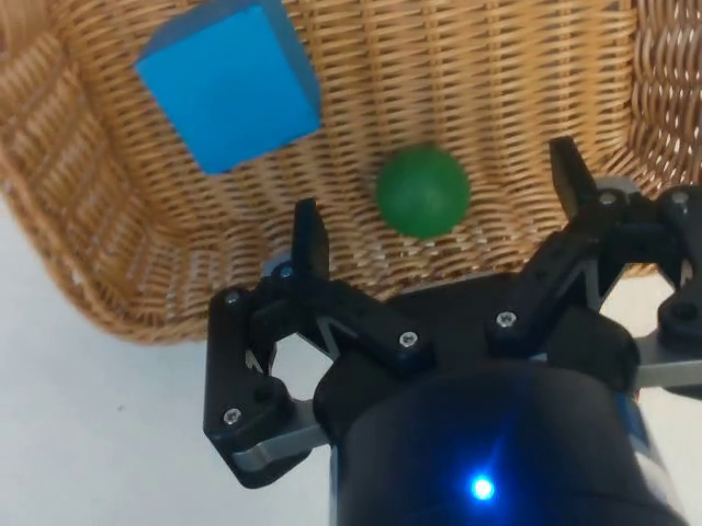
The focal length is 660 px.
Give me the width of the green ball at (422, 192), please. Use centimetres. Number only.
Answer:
4.3
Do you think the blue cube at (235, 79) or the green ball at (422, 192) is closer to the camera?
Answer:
blue cube
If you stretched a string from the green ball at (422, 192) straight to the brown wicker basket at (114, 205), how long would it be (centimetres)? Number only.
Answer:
14.4
